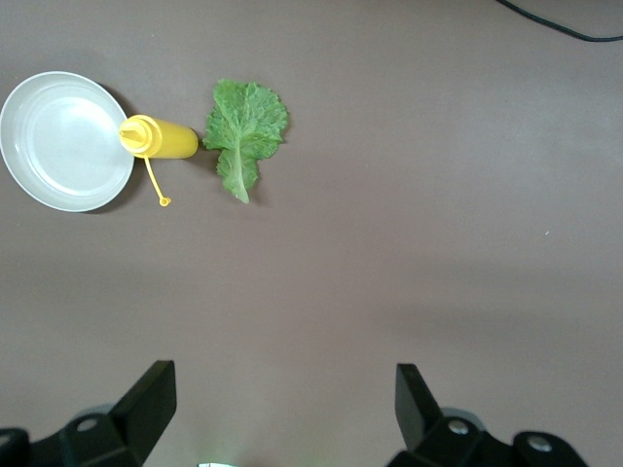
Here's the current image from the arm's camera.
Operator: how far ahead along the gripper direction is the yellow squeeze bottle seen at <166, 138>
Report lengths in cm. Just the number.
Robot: 30.7
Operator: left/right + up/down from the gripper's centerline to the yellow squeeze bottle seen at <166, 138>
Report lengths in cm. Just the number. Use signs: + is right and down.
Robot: -16.3, -14.1
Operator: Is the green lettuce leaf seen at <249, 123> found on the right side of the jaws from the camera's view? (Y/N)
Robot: N
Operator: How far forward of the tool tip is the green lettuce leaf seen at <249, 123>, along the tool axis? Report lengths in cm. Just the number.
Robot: 39.7
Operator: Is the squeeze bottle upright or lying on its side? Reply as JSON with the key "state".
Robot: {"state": "lying on its side"}
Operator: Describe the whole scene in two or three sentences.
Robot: A plain grey-brown surface holds a white plate, a yellow squeeze bottle and a green lettuce leaf, grouped together at the upper left. A black cable crosses the top right corner. Two black gripper fingers reach in from the bottom edge, and the middle of the surface is clear.
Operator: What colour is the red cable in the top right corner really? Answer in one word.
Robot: Black
